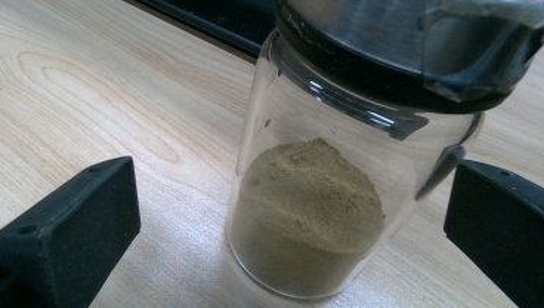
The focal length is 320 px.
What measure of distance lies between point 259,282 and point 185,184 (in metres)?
0.06

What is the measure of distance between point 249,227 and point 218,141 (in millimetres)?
73

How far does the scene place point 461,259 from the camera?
0.500 ft

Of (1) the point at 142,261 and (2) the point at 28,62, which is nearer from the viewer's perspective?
(1) the point at 142,261

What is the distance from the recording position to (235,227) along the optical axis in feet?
0.39

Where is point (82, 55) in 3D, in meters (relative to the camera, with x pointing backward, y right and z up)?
(-0.195, -0.119, 0.061)

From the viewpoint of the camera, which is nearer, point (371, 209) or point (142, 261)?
point (371, 209)

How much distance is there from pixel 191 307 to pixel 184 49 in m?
0.17

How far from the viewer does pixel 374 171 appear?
0.240ft

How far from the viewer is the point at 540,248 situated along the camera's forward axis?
0.07 metres

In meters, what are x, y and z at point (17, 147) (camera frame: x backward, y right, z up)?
(-0.139, -0.114, 0.003)

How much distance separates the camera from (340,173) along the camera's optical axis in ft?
0.25

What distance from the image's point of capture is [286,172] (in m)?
0.08

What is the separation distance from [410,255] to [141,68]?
0.18 meters

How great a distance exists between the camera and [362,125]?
0.216 ft

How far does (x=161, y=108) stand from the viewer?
178 mm

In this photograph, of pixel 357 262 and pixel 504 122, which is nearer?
pixel 357 262
